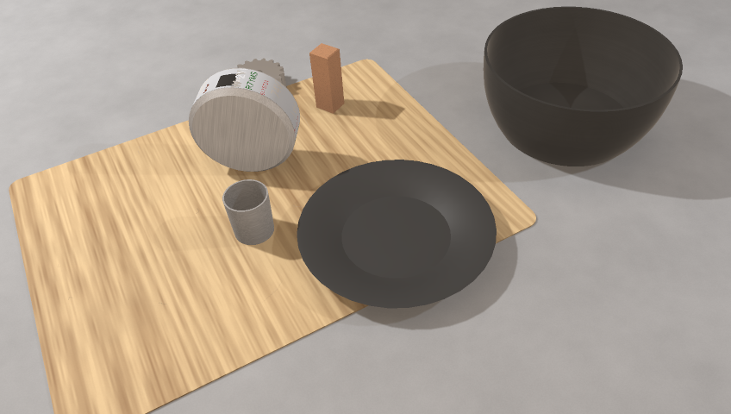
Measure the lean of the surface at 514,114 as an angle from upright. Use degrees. About 7°
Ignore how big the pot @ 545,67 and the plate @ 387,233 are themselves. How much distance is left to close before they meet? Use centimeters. About 6 centimetres
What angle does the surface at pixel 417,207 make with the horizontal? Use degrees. About 0°
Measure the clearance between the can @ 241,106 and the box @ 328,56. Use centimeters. About 5 centimetres
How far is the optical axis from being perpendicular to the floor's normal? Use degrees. About 46°
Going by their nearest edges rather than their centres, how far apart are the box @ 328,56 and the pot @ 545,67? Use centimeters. About 12 centimetres
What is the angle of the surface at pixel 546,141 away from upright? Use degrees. About 14°
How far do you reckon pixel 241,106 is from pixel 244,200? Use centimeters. About 7 centimetres
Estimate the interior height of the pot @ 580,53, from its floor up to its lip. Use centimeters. About 7 centimetres
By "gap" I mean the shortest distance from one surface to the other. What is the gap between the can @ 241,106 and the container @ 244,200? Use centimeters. About 4 centimetres
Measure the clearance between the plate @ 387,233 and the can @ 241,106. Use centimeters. About 4 centimetres
